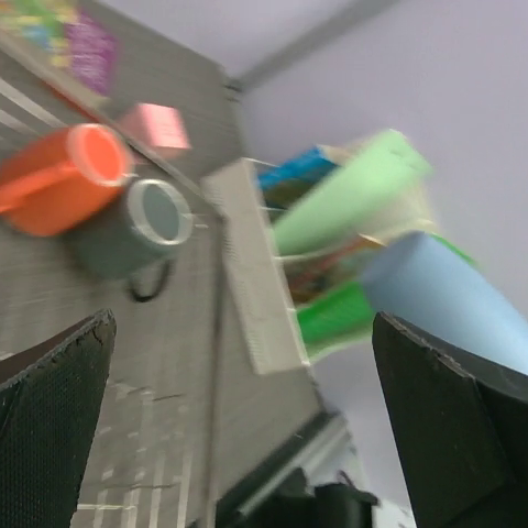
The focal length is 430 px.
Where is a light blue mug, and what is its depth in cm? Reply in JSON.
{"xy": [417, 281], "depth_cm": 25.3}
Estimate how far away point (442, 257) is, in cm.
26.0
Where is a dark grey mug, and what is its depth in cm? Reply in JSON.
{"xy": [141, 230], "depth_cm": 40.0}
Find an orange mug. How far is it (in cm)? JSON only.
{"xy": [63, 178], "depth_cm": 34.2}
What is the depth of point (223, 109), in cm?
81.4
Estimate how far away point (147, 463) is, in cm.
46.5
